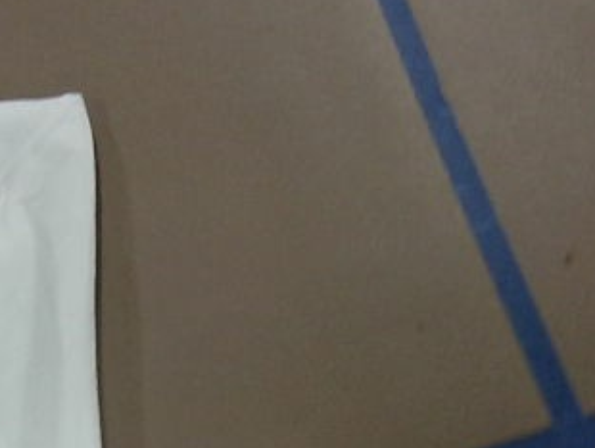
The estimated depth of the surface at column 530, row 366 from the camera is 30.5 cm.
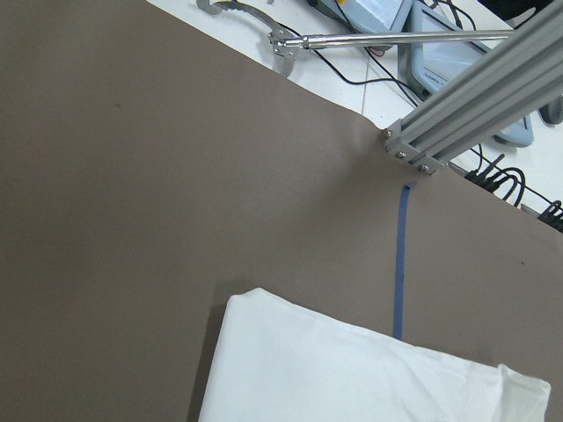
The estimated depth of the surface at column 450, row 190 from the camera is 46.3 cm.
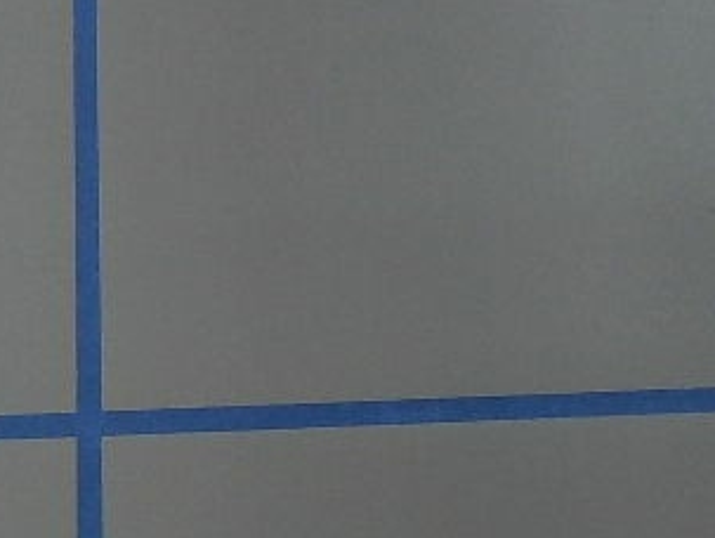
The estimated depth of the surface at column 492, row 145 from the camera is 44.7 cm.
